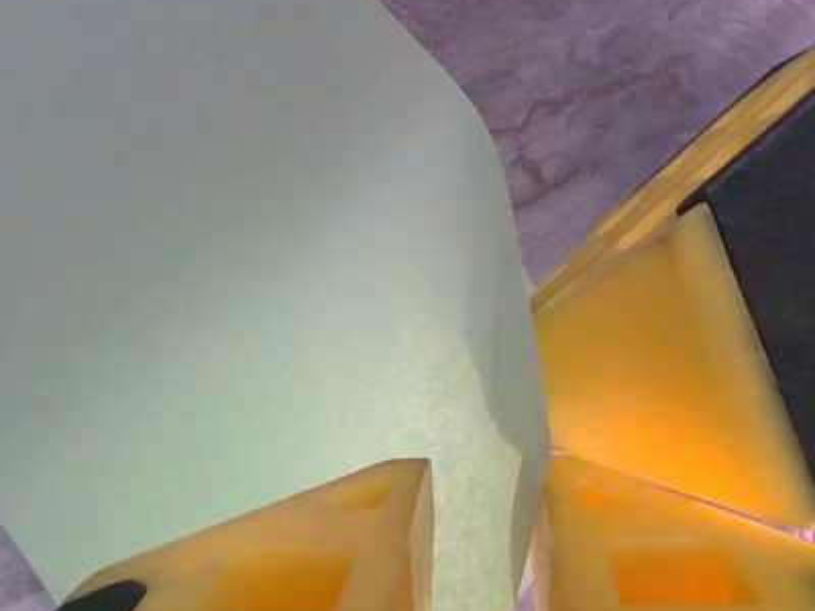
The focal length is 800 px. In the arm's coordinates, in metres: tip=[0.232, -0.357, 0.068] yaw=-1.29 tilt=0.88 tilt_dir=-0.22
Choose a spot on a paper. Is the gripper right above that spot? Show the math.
Paper: pixel (159, 214)
Going straight down, the gripper lands at: (325, 481)
Offset right in the image ≈ -0.031 m
Offset up in the image ≈ 0.042 m
Image right, in the arm's axes = (cos(yaw), sin(yaw)) = (cos(-1.29), sin(-1.29)) = (0.277, -0.961)
Image up, in the arm's axes = (-sin(yaw), cos(yaw)) = (0.961, 0.277)
Move = offset right × image right + offset up × image up = -0.031 × (0.277, -0.961) + 0.042 × (0.961, 0.277) = (0.032, 0.041) m
Goal = tip + move = (0.232, -0.357) + (0.032, 0.041) = (0.264, -0.316) m
Distance to move = √(0.032² + 0.041²) = 0.052 m
Lined up (within 0.02 m)? 0.052 ≥ 0.02, so no
